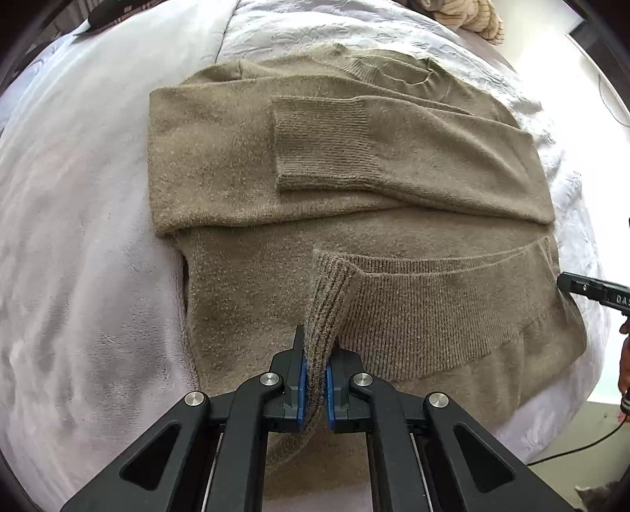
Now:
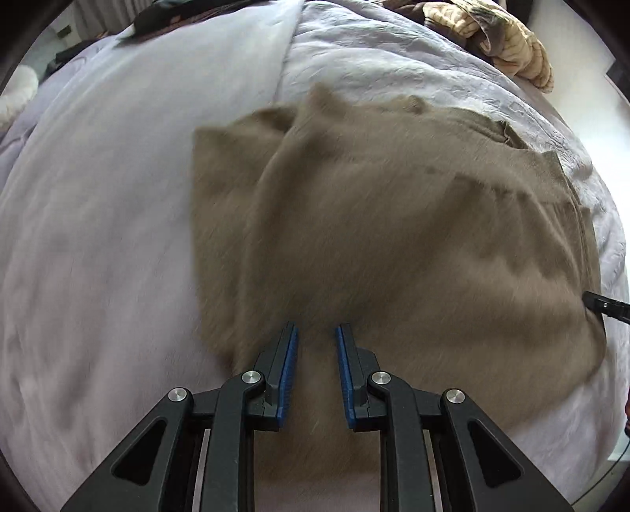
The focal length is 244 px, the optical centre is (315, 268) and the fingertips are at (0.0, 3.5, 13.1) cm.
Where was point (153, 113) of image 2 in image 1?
[115, 88]
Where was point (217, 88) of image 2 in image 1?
[168, 59]
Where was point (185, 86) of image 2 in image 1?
[141, 63]
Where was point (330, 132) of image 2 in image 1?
[258, 78]
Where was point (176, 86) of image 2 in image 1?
[133, 64]
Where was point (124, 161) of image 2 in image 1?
[93, 129]
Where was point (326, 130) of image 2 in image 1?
[256, 77]
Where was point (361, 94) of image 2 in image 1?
[289, 48]
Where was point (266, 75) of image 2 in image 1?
[210, 43]
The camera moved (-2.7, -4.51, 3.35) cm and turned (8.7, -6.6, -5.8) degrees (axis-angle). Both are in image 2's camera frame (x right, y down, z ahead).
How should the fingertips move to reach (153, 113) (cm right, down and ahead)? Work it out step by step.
In image 1: (115, 88)
Lens distortion: too large to triangulate
Depth ≈ 15.5 cm
Right of the camera ≈ -15.2 cm
Down from the camera ≈ -14.6 cm
Offset = (right, down, depth) - fingertips = (-15.2, -14.6, 15.5) - (0.0, 3.5, 13.1) = (-15.2, -18.1, 2.4) cm
Would the fingertips close on that exact spot? no
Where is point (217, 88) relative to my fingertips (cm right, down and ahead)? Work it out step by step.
In image 1: (168, 59)
Lens distortion: too large to triangulate
Depth ≈ 17.4 cm
Right of the camera ≈ -9.5 cm
Down from the camera ≈ -17.4 cm
Offset = (right, down, depth) - fingertips = (-9.5, -17.4, 17.4) - (0.0, 3.5, 13.1) = (-9.5, -20.9, 4.3) cm
Would the fingertips close on that exact spot? no
